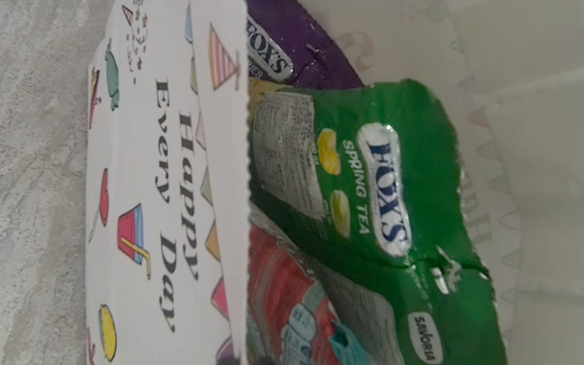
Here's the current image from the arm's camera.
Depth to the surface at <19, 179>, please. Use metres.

0.296 m.

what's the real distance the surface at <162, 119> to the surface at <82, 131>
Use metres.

0.223 m.

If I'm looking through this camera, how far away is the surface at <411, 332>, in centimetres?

15.9 cm.

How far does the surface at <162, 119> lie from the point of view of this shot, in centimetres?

12.6 cm.

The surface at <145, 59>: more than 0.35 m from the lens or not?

No.

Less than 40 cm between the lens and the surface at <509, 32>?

Yes.

